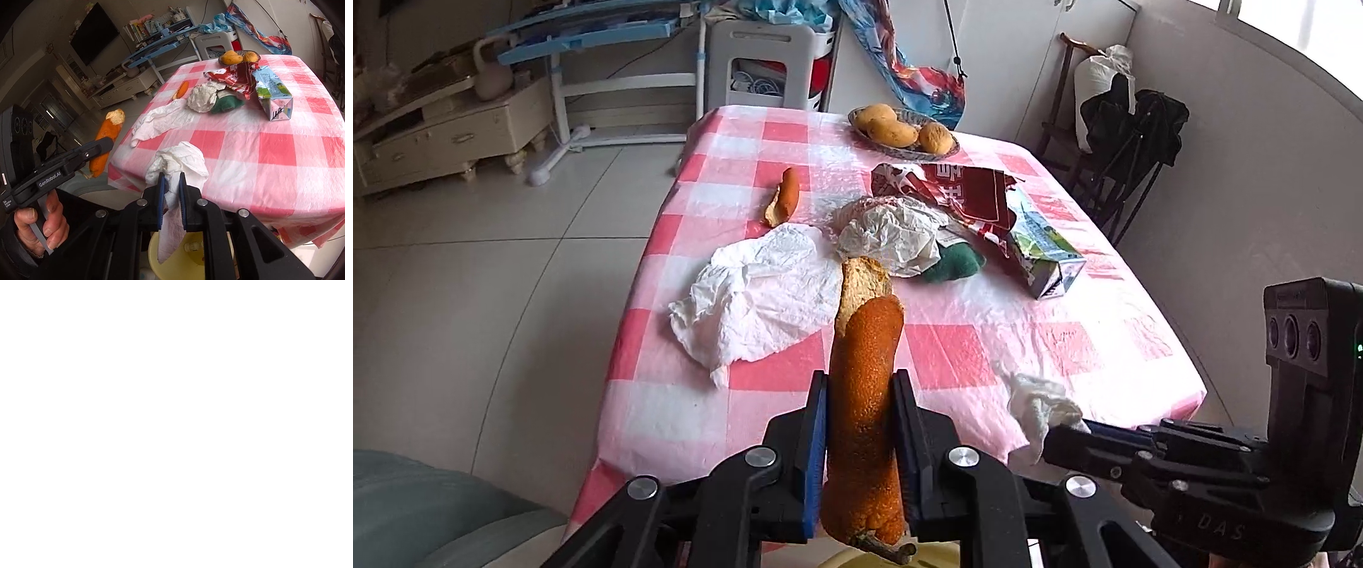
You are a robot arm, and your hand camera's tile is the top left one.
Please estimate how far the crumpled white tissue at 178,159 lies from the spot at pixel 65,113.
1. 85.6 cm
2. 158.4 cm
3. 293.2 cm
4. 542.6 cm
4.
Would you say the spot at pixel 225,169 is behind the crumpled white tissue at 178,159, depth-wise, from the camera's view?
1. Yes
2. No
1.
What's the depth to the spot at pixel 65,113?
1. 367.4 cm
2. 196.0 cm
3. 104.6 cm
1.
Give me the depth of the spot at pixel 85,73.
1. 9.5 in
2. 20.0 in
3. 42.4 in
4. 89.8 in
4.
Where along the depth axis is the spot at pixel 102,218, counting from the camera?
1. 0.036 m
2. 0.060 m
2.
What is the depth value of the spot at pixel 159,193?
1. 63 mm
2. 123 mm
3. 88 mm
3.
